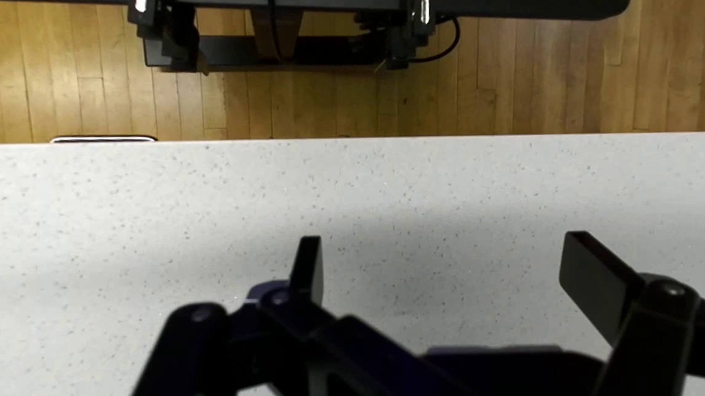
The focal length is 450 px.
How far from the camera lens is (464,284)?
1.317ft

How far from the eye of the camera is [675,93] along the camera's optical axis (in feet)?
4.256

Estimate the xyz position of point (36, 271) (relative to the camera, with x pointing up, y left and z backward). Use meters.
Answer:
(-0.056, 0.237, -0.338)

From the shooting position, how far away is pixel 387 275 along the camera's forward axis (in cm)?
38.8

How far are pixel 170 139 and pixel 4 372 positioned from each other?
0.831 m

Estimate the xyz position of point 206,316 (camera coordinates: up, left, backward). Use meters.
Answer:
(-0.028, 0.035, -0.106)

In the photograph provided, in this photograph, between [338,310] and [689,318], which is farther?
[338,310]

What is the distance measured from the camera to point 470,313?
40.6 cm

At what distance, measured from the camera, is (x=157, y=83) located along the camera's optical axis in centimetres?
109.2

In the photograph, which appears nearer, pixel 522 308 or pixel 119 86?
pixel 522 308

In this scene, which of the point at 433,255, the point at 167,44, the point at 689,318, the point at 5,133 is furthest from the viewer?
the point at 5,133

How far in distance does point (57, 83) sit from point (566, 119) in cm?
130.7

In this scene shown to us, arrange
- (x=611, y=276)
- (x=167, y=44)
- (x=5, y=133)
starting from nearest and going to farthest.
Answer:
(x=611, y=276) < (x=167, y=44) < (x=5, y=133)

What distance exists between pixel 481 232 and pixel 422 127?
2.696ft

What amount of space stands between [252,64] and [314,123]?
0.669 feet

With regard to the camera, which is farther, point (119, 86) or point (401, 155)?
point (119, 86)

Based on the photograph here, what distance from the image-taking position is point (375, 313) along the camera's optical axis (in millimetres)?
391

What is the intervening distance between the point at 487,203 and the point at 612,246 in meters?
0.137

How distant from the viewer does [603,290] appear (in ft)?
0.434

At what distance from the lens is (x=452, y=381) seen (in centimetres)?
7.7

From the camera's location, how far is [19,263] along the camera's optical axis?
0.335 m

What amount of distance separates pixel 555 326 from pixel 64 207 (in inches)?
17.03

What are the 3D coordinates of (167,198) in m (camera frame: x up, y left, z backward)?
(-0.001, 0.143, -0.348)
